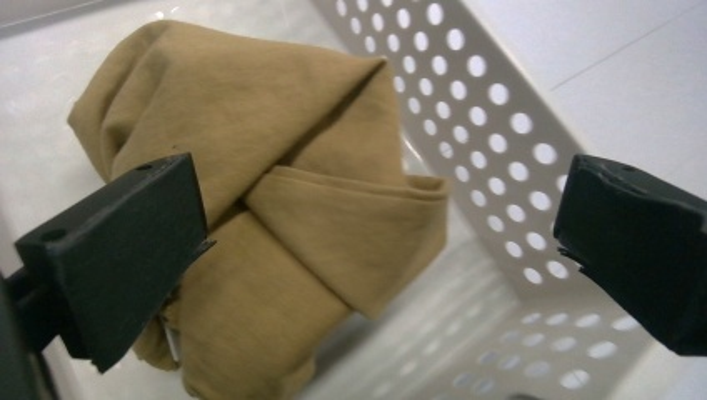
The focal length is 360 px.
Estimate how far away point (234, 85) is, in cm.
11.5
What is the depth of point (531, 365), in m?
0.13
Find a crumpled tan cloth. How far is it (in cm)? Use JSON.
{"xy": [275, 207], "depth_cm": 10.7}
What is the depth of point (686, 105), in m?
0.27
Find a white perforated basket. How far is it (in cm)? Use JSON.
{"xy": [491, 135], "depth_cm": 15.9}
